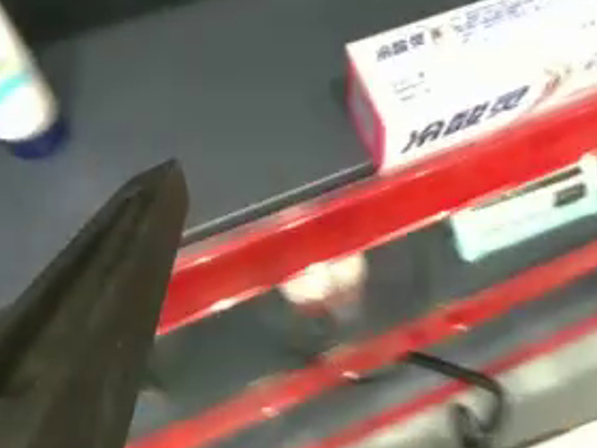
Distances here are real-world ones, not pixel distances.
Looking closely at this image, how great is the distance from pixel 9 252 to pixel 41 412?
27.5 cm

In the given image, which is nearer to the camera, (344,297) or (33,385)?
(33,385)

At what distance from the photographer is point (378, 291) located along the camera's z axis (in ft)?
2.390

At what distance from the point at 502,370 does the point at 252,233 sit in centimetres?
86.2

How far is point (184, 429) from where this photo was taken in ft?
2.323

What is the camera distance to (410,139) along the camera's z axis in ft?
1.046

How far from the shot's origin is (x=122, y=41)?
38.9cm

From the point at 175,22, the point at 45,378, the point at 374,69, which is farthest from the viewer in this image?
the point at 175,22

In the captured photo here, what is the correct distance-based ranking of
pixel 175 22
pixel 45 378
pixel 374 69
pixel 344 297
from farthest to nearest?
pixel 344 297
pixel 175 22
pixel 374 69
pixel 45 378

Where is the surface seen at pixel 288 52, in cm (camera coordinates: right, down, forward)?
(-0.3, -9.1, 37.6)

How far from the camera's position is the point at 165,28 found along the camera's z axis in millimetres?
391

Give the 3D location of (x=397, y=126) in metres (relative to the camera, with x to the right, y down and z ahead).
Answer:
(0.044, -0.042, 0.303)

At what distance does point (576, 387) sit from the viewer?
1167 millimetres

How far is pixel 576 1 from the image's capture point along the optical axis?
30.8 cm

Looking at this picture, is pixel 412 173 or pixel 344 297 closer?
pixel 412 173

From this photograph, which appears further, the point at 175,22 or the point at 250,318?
the point at 250,318

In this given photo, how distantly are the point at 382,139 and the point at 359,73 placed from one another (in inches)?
1.22

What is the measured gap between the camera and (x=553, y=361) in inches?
46.45

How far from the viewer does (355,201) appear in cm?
34.4

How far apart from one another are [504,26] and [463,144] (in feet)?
0.209

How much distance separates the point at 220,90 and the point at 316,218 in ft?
0.281

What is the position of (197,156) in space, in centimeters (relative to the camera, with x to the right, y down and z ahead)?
(-4.7, -3.3, 35.2)

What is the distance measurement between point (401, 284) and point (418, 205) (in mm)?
375
